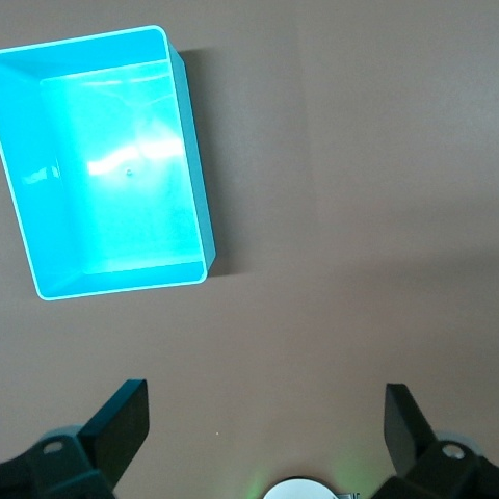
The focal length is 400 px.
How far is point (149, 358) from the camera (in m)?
0.672
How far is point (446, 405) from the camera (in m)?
0.673
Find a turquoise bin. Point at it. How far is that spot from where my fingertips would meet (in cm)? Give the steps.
Where the fingertips would meet: pixel (267, 406), depth ≈ 16.4 cm
Turquoise bin: pixel (92, 111), depth ≈ 59.5 cm
Ahead = object depth − fingertip depth = 59.5 − 16.4 = 43.1 cm
Right of the fingertips ≈ -28.8 cm
Down from the fingertips ≈ -27.4 cm
Distance = √(ahead² + right² + down²) = √(43.1² + (-28.8)² + (-27.4)²) = 58.6 cm
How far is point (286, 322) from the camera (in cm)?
65.1
